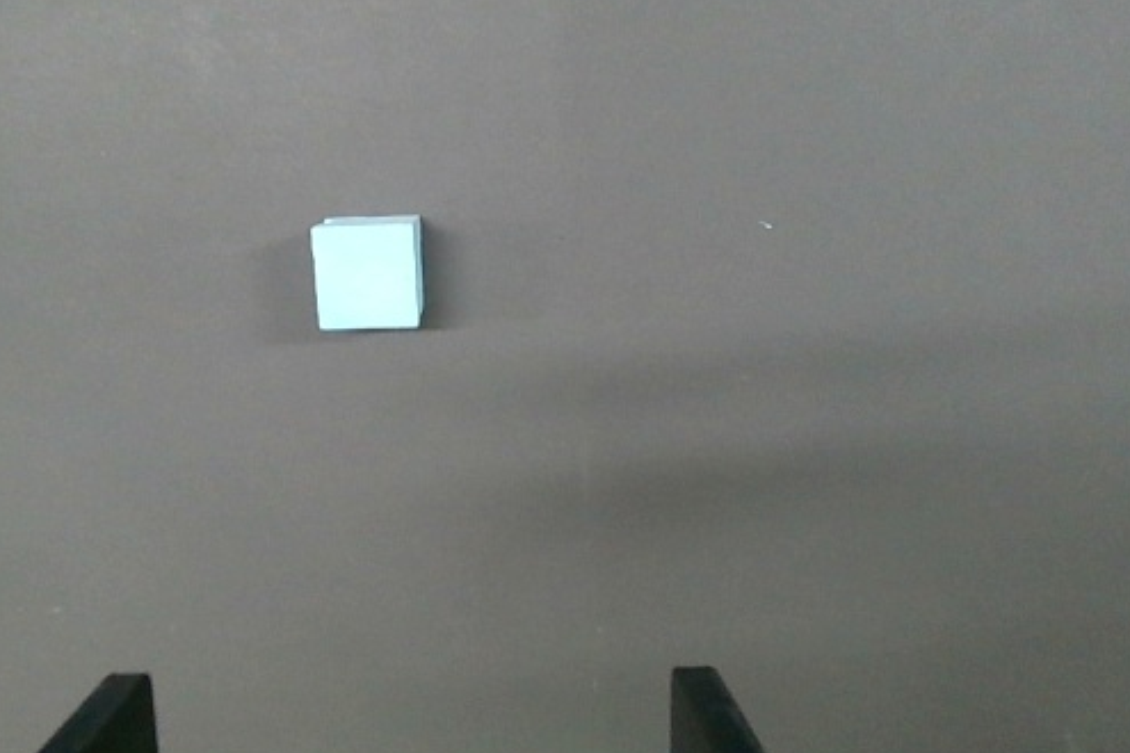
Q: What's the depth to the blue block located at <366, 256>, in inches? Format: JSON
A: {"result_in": 20}
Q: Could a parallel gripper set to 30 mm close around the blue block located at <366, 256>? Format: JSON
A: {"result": false}
